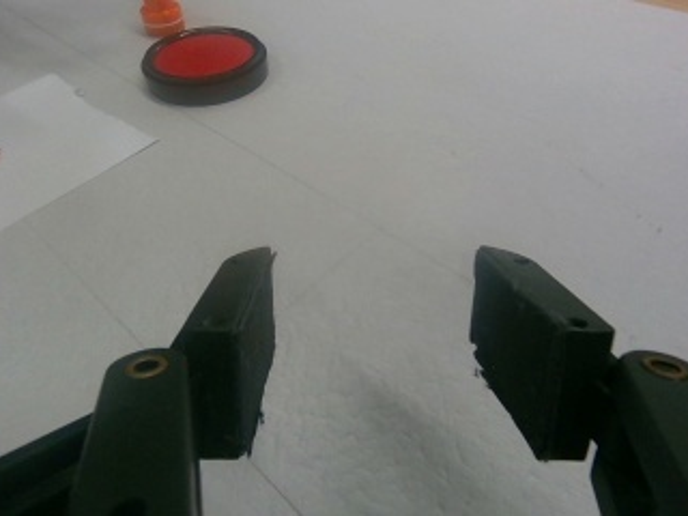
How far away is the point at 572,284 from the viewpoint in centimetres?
16.5

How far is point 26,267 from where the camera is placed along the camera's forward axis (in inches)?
6.70

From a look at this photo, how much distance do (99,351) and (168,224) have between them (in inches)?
2.28

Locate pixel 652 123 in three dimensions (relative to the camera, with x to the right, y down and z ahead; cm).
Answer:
(15.0, -6.6, 23.0)

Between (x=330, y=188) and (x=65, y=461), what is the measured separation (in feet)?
0.500

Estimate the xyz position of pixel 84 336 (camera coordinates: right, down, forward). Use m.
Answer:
(-0.085, 0.026, 0.151)

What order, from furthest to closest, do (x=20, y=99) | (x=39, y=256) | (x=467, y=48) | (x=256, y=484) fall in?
(x=467, y=48)
(x=20, y=99)
(x=39, y=256)
(x=256, y=484)

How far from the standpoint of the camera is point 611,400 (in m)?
0.066

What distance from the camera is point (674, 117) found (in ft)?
0.766

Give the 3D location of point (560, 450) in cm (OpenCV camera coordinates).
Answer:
(3.3, 3.0, 7.3)

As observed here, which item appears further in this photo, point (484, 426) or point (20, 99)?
point (20, 99)

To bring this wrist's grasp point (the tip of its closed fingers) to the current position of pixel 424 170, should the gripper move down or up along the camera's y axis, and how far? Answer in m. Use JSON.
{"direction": "up", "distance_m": 0.045}

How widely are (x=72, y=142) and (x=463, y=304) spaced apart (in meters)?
0.197

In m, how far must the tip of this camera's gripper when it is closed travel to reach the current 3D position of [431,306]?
0.052

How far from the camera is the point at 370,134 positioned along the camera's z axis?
22.6 cm

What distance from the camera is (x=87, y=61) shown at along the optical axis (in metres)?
0.278

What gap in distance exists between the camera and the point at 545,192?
197 mm

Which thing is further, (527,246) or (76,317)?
(527,246)

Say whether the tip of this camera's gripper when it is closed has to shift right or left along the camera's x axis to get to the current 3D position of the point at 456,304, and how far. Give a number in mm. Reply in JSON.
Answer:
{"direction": "right", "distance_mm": 32}

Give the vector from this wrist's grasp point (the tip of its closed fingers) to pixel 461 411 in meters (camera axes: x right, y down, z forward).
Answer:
(0.027, 0.038, 0.022)

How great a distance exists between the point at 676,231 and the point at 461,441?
0.411 ft

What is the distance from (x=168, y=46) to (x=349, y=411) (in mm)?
234

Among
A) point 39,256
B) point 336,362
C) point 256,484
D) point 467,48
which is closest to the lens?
point 256,484

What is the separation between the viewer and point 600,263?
171mm

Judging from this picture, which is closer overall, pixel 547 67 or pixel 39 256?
pixel 39 256

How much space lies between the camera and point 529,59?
10.78 inches

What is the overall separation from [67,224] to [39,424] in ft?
0.281
